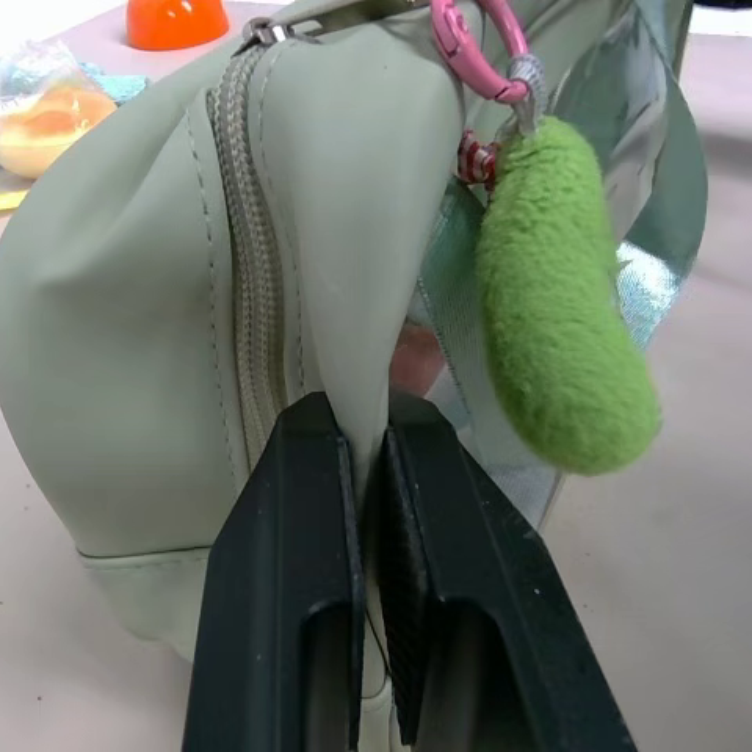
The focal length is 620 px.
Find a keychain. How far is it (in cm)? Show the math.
Location: (567, 368)
Edge pixels: (477, 246), (606, 215)
Apparent size = sqrt((606 - 477)^2 + (246 - 215)^2) = 133 px
True size ≈ 1.6 cm
Depth = focal length * true size / apparent size = 620 * 1.6 / 133 = 7.5 cm
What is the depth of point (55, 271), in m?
0.101
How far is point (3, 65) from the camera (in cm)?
42.9
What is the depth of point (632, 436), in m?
0.070
